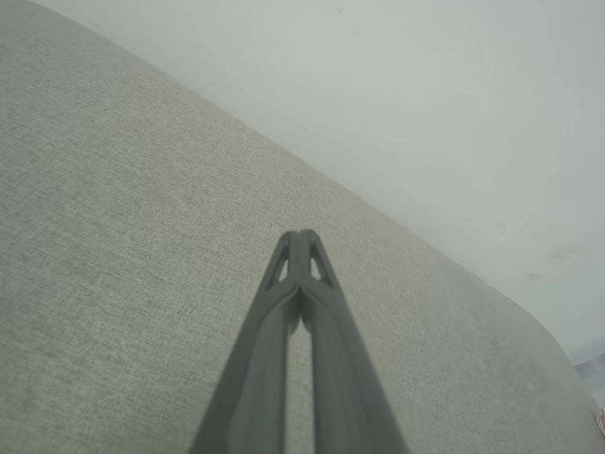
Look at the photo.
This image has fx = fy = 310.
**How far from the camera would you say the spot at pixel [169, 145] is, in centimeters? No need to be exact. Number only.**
29

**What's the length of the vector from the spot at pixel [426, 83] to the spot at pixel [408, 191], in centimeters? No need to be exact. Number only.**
22

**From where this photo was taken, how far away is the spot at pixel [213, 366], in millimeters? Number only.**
180

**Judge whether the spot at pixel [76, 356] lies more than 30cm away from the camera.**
No

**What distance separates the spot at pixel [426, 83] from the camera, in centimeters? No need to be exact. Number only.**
54

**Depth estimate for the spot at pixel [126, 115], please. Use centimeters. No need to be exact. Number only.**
28

